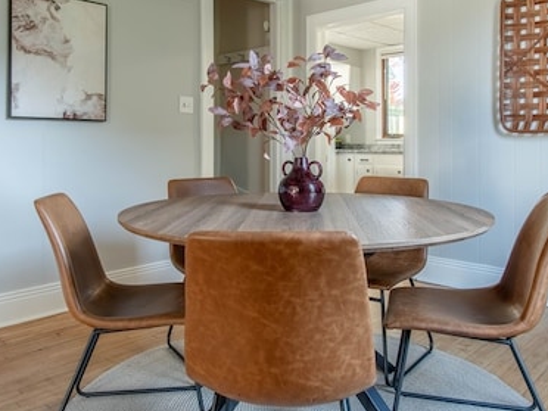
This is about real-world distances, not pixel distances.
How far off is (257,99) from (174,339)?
1380mm

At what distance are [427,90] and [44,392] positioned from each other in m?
2.93

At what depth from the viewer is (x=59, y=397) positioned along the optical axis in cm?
193

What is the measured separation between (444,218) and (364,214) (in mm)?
248

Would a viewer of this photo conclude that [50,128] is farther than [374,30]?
No

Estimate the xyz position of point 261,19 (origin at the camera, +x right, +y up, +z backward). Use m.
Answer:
(-0.12, 1.70, -4.57)

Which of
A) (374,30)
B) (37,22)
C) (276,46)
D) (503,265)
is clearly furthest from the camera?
(374,30)

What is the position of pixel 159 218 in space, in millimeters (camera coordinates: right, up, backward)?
(-365, -41, -1597)

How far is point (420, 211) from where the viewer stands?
1.75 meters

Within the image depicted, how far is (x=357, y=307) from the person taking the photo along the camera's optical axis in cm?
108

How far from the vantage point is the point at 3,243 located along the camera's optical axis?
8.88 feet

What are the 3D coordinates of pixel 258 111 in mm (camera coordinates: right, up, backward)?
(-56, 332, -1762)

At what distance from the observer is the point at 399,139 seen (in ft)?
22.1

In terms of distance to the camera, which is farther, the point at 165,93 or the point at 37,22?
the point at 165,93

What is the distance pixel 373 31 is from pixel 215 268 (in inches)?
215

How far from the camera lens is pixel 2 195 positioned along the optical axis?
267 centimetres

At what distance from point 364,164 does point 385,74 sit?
1497 millimetres

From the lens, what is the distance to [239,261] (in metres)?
1.02

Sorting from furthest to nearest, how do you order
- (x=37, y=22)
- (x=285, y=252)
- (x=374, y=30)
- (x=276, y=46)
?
(x=374, y=30)
(x=276, y=46)
(x=37, y=22)
(x=285, y=252)

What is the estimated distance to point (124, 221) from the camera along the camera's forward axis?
1.57 metres

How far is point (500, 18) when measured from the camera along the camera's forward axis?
3138 millimetres

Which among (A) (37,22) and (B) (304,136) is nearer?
(B) (304,136)

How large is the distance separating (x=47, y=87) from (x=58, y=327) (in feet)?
4.36
